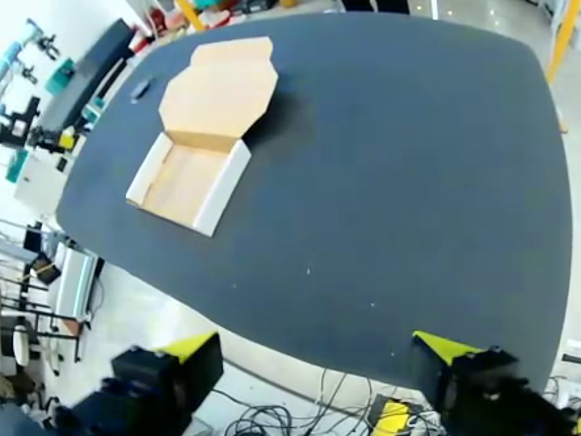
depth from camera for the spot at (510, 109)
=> 313 millimeters
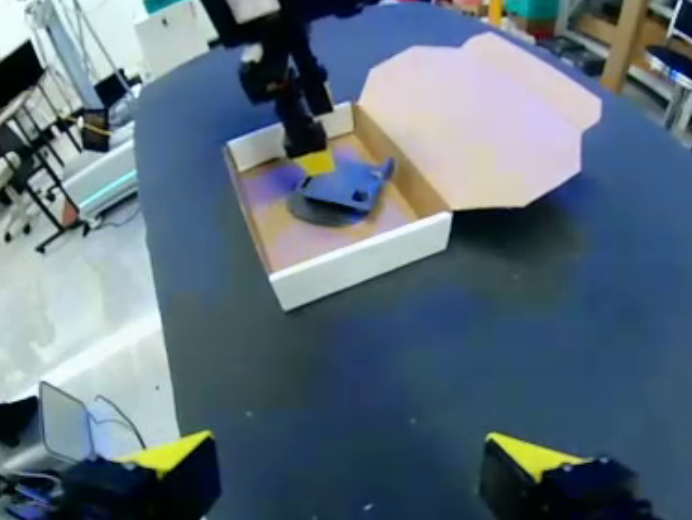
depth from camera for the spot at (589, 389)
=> 225 millimeters
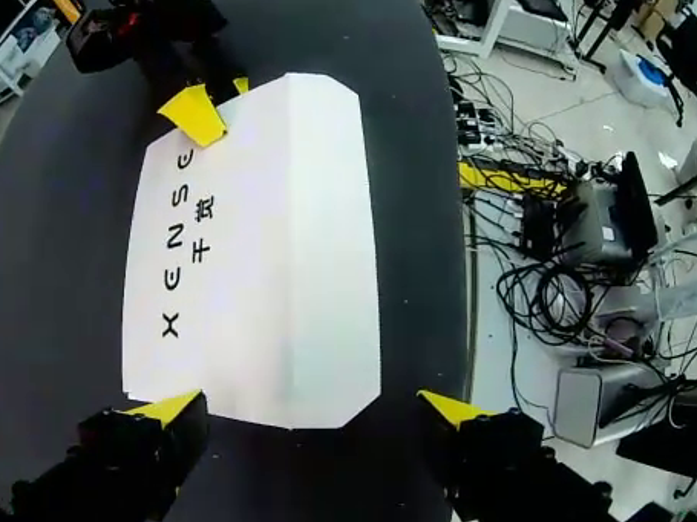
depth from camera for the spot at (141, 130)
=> 262 millimeters
